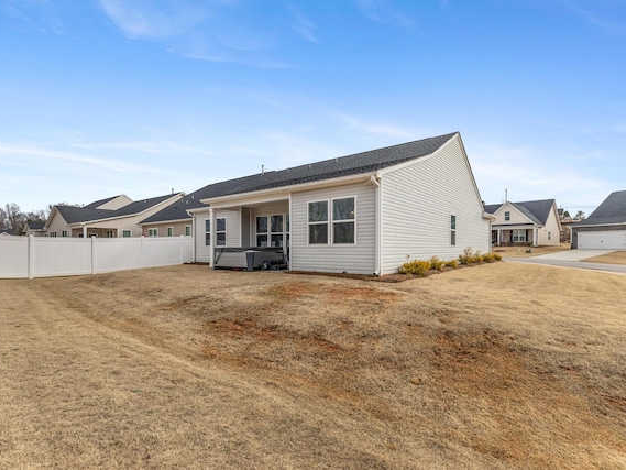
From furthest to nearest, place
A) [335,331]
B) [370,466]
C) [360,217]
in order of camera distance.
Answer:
[360,217], [335,331], [370,466]

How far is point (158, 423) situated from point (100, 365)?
1903 mm

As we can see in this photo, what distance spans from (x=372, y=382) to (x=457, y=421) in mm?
1011

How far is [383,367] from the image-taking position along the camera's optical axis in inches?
170

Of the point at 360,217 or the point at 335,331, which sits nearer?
the point at 335,331

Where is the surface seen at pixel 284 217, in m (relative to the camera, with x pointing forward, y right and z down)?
(14.80, -1.34, -0.81)

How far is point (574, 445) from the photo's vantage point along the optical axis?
2.90 meters

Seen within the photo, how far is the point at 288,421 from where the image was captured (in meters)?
2.99

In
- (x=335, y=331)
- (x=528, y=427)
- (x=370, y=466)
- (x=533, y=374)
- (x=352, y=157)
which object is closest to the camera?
(x=370, y=466)

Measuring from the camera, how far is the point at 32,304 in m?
8.11

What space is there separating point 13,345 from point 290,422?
4685 mm

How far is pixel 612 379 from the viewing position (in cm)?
395

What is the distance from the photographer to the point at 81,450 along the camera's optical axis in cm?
232

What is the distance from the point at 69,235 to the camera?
94.4 ft

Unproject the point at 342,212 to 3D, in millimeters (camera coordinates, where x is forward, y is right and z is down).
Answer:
(10892, 979, -741)

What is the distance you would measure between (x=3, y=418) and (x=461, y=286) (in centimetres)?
903

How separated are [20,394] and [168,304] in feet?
15.2

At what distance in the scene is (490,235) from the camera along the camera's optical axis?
68.7 feet

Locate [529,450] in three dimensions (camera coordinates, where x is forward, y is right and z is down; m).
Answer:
(2.79, 1.81, 1.81)

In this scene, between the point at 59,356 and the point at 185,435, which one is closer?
the point at 185,435

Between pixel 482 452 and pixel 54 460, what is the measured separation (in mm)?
3237

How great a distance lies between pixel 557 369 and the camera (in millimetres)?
4167

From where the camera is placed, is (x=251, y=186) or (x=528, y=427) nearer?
(x=528, y=427)
